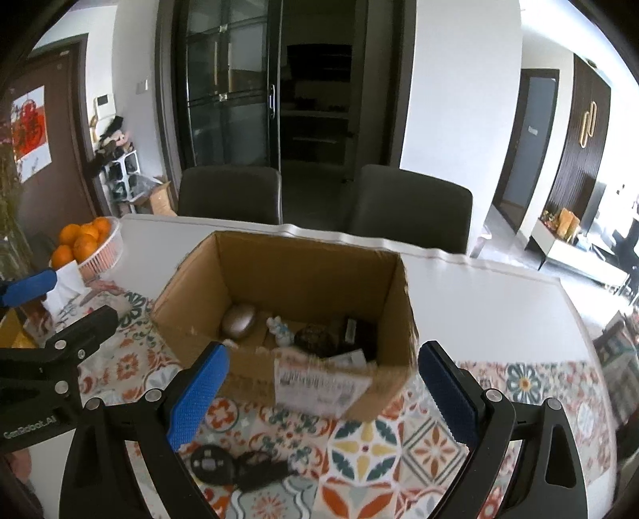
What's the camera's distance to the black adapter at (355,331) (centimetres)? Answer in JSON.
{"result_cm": 32.3}
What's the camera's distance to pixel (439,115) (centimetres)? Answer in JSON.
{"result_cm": 96.4}
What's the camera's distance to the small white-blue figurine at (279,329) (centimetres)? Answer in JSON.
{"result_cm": 34.1}
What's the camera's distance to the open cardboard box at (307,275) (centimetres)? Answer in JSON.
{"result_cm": 31.2}
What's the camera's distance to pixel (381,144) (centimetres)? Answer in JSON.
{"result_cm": 132.8}
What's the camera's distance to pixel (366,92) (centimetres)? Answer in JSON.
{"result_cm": 113.3}
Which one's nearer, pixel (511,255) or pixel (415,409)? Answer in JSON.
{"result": "pixel (415,409)"}
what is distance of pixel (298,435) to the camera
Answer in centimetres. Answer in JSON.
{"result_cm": 25.3}
